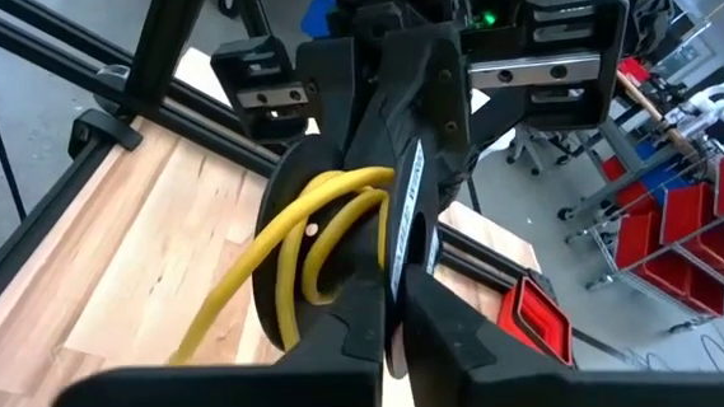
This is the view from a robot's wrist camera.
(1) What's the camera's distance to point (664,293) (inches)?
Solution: Roughly 114.7 in.
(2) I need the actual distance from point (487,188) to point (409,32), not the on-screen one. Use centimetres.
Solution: About 288.6 cm, straight-line.
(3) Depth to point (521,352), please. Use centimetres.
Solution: Maybe 6.3 cm.
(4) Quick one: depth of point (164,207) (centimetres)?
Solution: Roughly 42.3 cm.
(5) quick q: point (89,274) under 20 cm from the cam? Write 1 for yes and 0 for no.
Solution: 0
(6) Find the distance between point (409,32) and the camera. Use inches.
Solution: 6.3 in, roughly.
